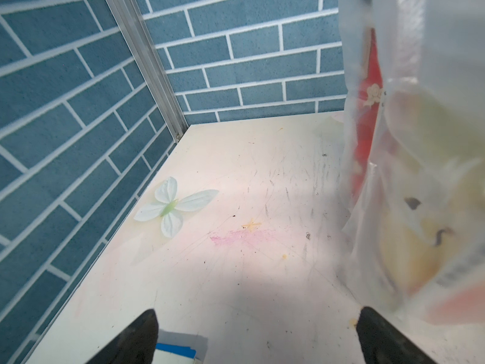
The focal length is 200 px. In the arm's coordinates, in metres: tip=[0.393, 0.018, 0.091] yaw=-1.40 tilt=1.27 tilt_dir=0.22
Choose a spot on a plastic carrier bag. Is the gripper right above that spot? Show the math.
Plastic carrier bag: at (449, 228)
Spot straight below the gripper: (274, 351)
Error right in the picture ≈ 0.081 m
Error up in the picture ≈ 0.016 m
Picture right, in the arm's axes = (cos(yaw), sin(yaw)) = (cos(-1.40), sin(-1.40)) = (0.170, -0.985)
Picture up, in the arm's axes = (-sin(yaw), cos(yaw)) = (0.985, 0.170)
Move = error right × picture right + error up × picture up = 0.081 × (0.170, -0.985) + 0.016 × (0.985, 0.170) = (0.030, -0.077) m
New position = tip + move = (0.393, 0.018) + (0.030, -0.077) = (0.423, -0.059) m
Length of the move = √(0.030² + (-0.077)²) = 0.083 m
Lined up (within 0.02 m)? 0.083 ≥ 0.02, so no
